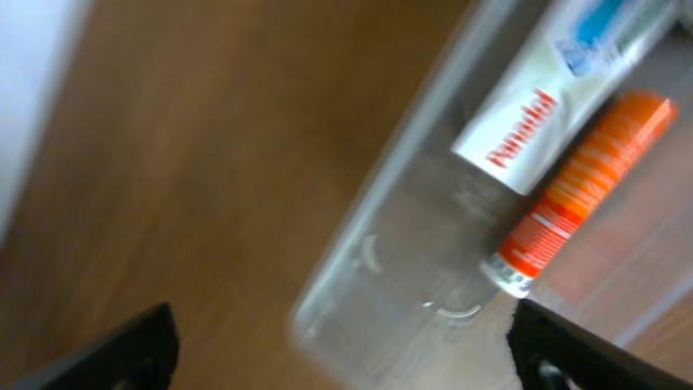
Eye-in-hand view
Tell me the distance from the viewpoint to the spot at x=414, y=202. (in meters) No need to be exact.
~0.26 meters

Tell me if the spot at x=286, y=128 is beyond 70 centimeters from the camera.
Nope

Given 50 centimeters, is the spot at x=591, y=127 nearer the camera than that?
Yep

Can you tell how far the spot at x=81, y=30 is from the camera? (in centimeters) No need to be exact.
~30 centimeters

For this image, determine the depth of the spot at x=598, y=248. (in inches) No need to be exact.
~9 inches

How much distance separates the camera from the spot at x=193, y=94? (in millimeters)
~288 millimeters

